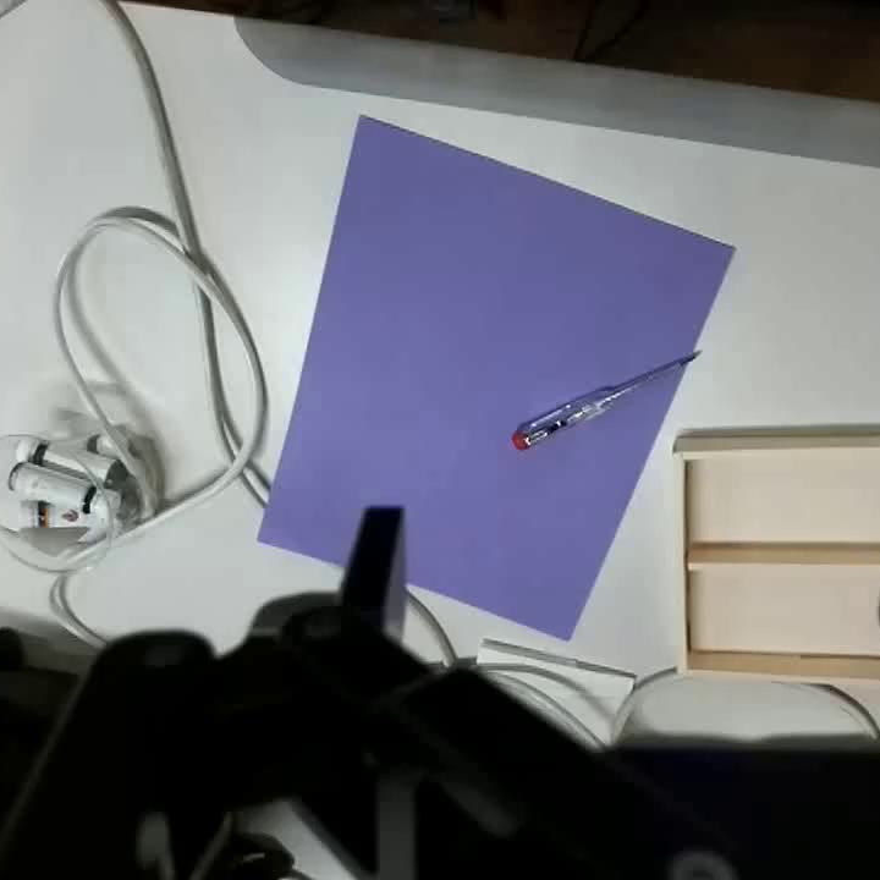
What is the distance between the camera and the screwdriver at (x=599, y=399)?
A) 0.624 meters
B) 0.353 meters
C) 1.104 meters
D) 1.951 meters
A
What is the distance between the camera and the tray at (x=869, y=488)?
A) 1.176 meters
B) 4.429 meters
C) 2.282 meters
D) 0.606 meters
D
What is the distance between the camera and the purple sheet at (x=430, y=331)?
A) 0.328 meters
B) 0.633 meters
B
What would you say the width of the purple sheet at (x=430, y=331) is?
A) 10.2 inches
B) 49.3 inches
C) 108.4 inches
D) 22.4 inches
A
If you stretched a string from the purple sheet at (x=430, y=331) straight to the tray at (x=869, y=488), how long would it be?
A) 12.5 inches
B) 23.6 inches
A
